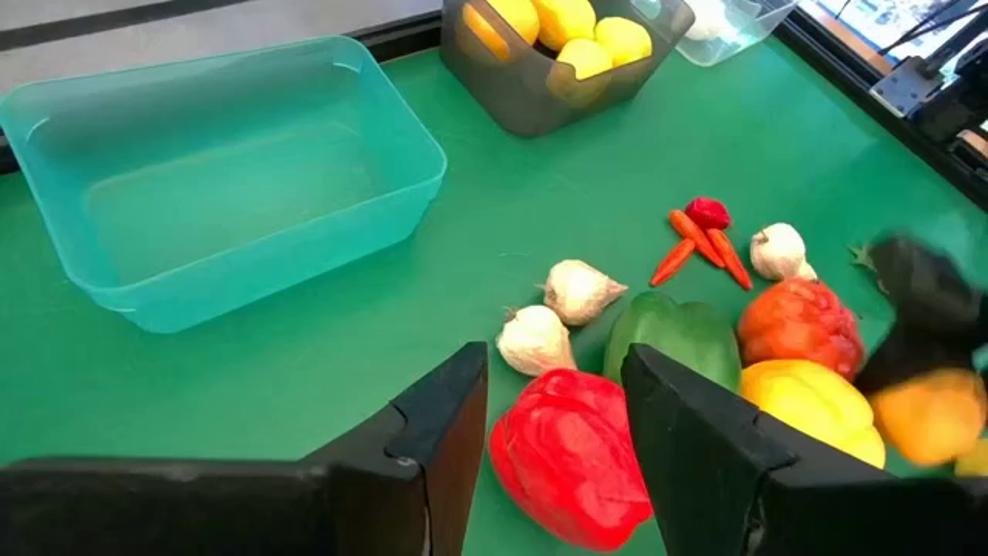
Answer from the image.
| the red pepper at column 707, row 210 ahead of fingertips along the gripper's pointing direction | 30 cm |
| L/R of the green pepper at column 687, row 331 w.r.t. gripper | right |
| TCP correction for the lemon at column 622, row 37 | 10 cm right / 11 cm up |
